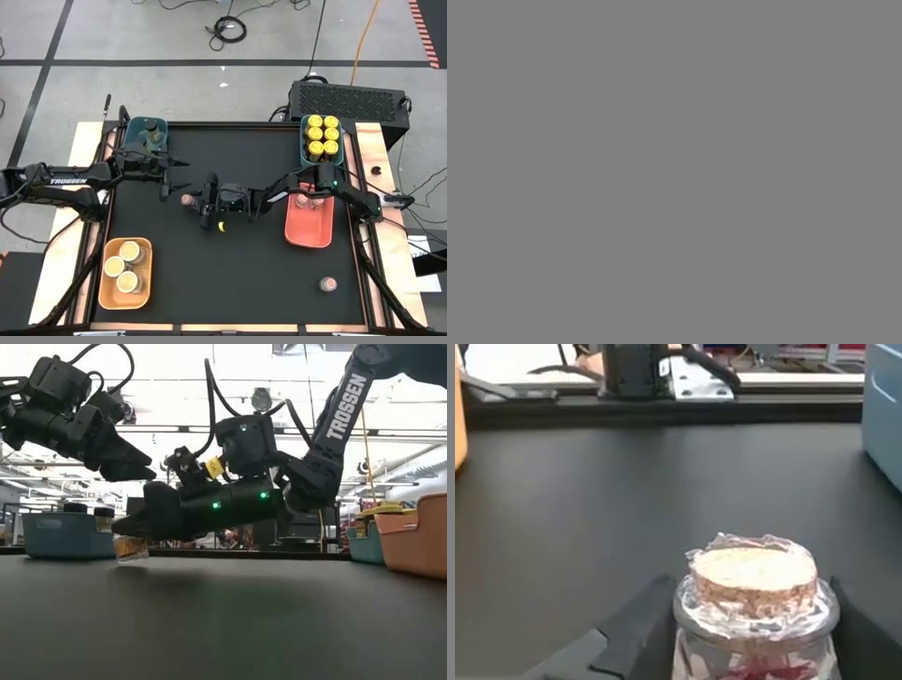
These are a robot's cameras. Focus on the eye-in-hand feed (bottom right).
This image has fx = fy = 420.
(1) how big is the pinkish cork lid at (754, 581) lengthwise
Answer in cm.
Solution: 2.5
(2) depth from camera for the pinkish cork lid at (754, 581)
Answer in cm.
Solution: 8.5
